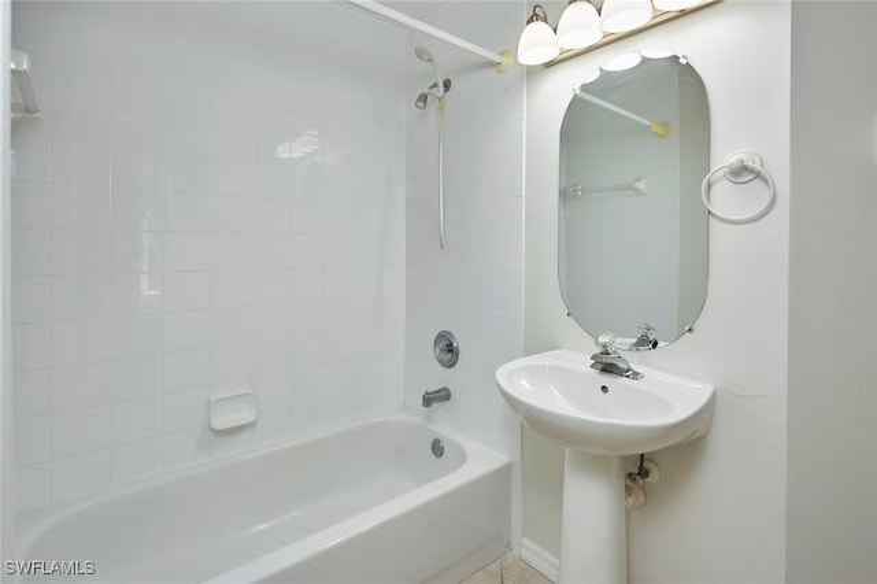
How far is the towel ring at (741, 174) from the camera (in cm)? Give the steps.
Opposite edges: (700, 188), (776, 189)
Real size ≈ 19.5 cm
Apparent size = √((776 - 700)² + (189 - 188)²) = 76 px
Focal length ≈ 420 px
Depth = focal length · real size / apparent size = 420 · 19.5 / 76 = 107.8 cm
